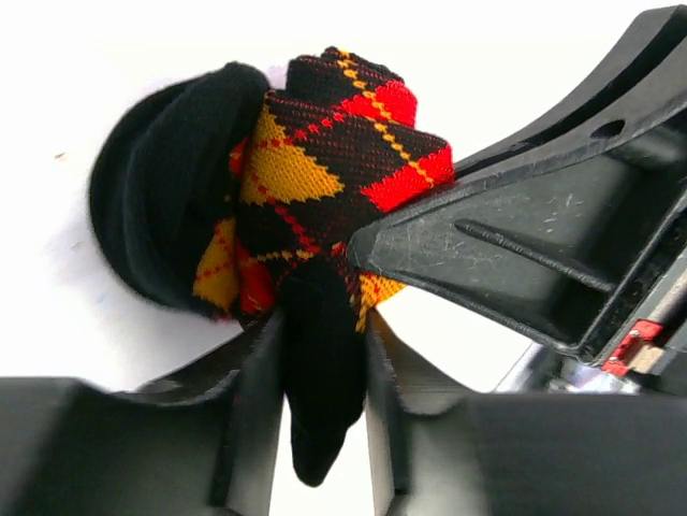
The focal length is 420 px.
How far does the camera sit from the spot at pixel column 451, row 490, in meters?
0.038m
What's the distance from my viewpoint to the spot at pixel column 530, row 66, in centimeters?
24.0cm
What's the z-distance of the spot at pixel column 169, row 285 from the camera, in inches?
5.0in
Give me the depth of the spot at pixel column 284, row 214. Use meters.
0.118m
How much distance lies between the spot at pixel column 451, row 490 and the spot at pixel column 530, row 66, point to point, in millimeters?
261mm
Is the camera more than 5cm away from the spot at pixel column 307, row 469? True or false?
true
